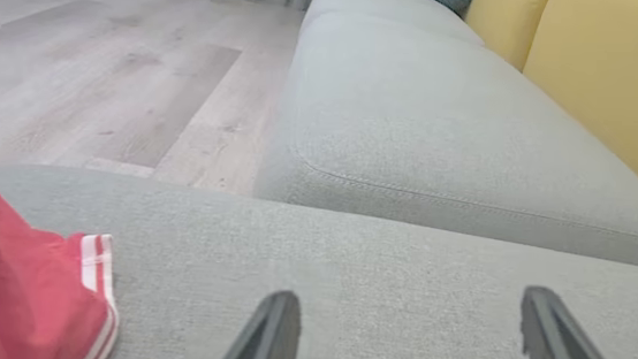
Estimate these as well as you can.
What is the direct line distance between pixel column 333, row 320 and pixel column 416, row 60? [cm] Format: JSON -> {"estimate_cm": 83.3}
What's the depth of pixel column 494, row 188 in this frame? [cm] Format: JSON -> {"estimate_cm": 63.9}
From where the camera sits, does pixel column 374, row 237 lie nearer than pixel column 401, row 123? Format: JSON -> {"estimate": true}
Does pixel column 333, row 320 or pixel column 416, row 60 sit farther from the camera? Format: JSON -> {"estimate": "pixel column 416, row 60"}
What's the range from the camera to pixel column 538, row 227? [cm] Format: JSON -> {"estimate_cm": 62.2}
what is distance of pixel column 293, row 209 to the camera
[cm] Format: JSON -> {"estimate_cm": 45.9}
